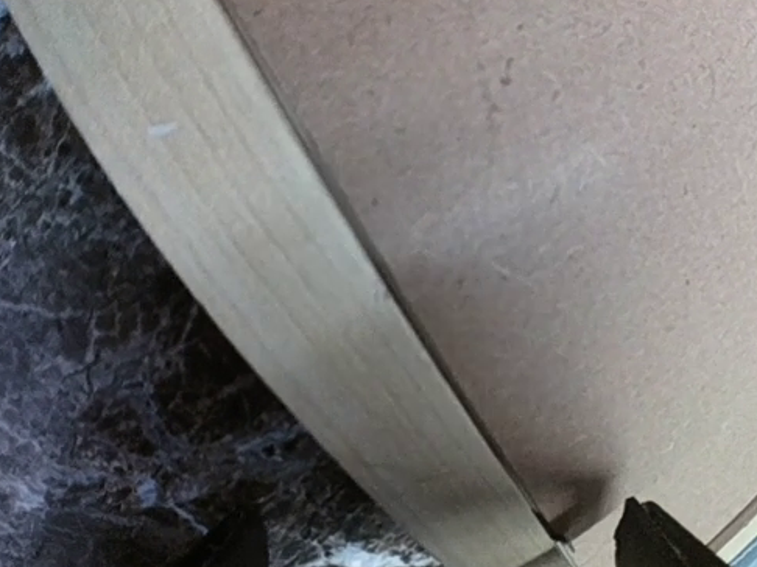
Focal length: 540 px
**Question:** Lateral shift needed to align the end effector with the marble at (109,426)?
[a] 2.3 inches right [b] 2.3 inches left
**Answer:** b

**Question:** Give the up/down error between the gripper's forward axis and the marble at (109,426), measured in the wrist camera view.
[a] 1.1 inches up [b] 1.1 inches down
**Answer:** a

